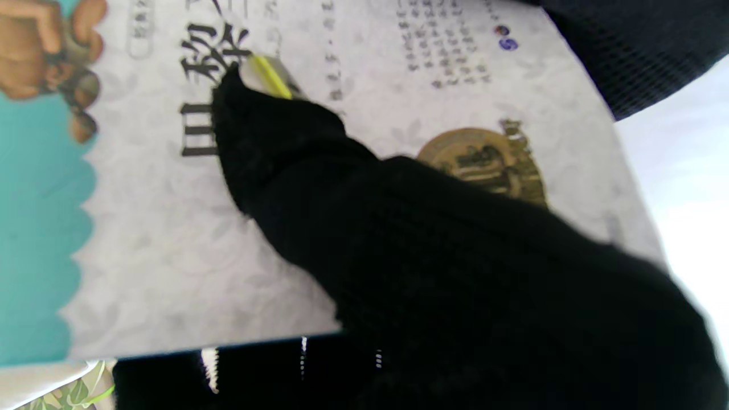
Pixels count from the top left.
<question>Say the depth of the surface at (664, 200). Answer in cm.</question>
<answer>107.1 cm.</answer>
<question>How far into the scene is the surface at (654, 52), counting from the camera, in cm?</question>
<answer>8.8 cm.</answer>
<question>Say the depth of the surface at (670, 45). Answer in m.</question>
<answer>0.086 m.</answer>
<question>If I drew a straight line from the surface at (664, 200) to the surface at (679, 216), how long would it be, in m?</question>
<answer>0.070 m.</answer>
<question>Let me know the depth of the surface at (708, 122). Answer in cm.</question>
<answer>91.9 cm.</answer>
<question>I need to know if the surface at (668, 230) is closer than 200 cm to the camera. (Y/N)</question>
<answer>Y.</answer>
